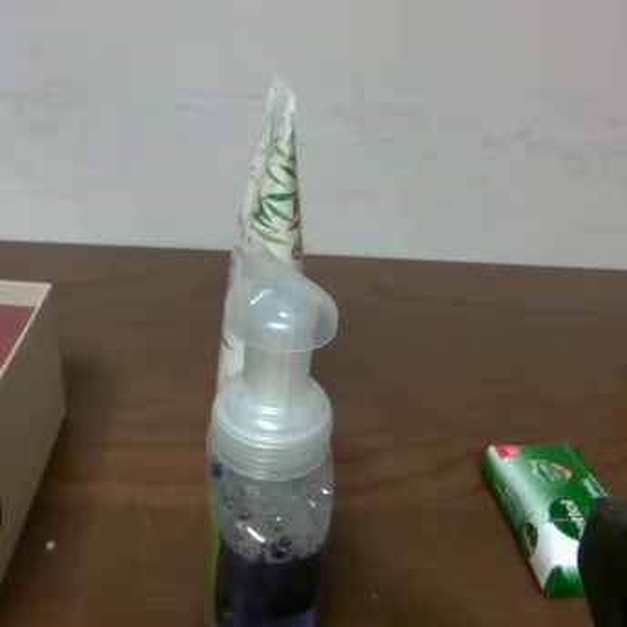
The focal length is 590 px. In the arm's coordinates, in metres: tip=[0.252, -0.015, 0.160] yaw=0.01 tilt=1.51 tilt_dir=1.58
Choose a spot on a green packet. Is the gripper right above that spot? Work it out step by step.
Green packet: pixel (544, 483)
Spot straight below the gripper: below the picture
Offset right in the picture ≈ 0.144 m
Offset up in the picture ≈ 0.174 m
Picture right, in the arm's axes = (cos(yaw), sin(yaw)) = (cos(0.01), sin(0.01)) = (1.000, 0.010)
Picture up, in the arm's axes = (-sin(yaw), cos(yaw)) = (-0.010, 1.000)
Move = offset right × picture right + offset up × picture up = 0.144 × (1.000, 0.010) + 0.174 × (-0.010, 1.000) = (0.142, 0.175) m
Goal = tip + move = (0.252, -0.015) + (0.142, 0.175) = (0.394, 0.160) m
Length of the move = √(0.142² + 0.175²) = 0.225 m
Lined up (within 0.02 m)? 0.225 ≥ 0.02, so no
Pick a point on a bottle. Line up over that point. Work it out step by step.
Bottle: pixel (268, 440)
Spot straight below the gripper: below the picture
Offset right in the picture ≈ -0.004 m
Offset up in the picture ≈ 0.078 m
Picture right, in the arm's axes = (cos(yaw), sin(yaw)) = (cos(0.01), sin(0.01)) = (1.000, 0.010)
Picture up, in the arm's axes = (-sin(yaw), cos(yaw)) = (-0.010, 1.000)
Move = offset right × picture right + offset up × picture up = -0.004 × (1.000, 0.010) + 0.078 × (-0.010, 1.000) = (-0.005, 0.078) m
Goal = tip + move = (0.252, -0.015) + (-0.005, 0.078) = (0.247, 0.063) m
Length of the move = √((-0.005)² + 0.078²) = 0.078 m
Lined up before moving (within 0.02 m)? 0.078 ≥ 0.02, so no
